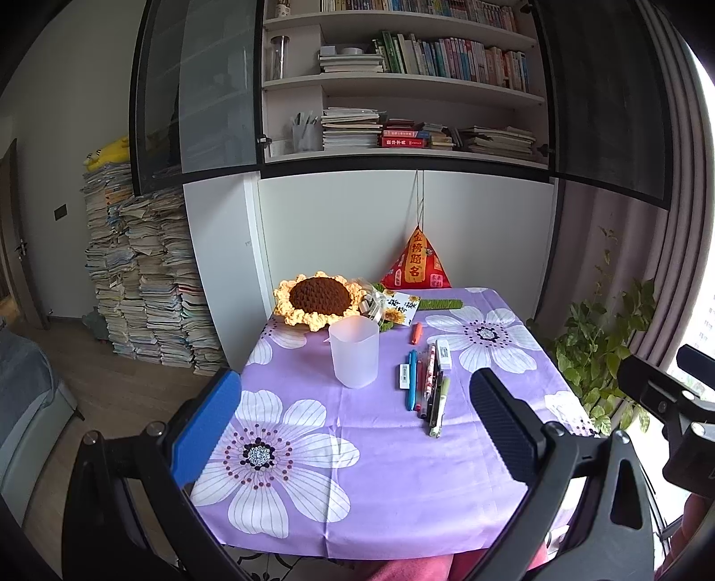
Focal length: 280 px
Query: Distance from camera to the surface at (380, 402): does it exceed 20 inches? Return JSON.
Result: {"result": false}
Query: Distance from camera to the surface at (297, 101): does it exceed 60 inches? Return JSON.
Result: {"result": false}
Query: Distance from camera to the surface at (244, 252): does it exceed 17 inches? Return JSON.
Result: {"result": true}
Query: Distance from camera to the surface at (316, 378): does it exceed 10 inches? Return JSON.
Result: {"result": true}
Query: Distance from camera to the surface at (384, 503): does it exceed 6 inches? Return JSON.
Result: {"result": true}
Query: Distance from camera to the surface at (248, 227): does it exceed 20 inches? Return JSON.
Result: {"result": true}
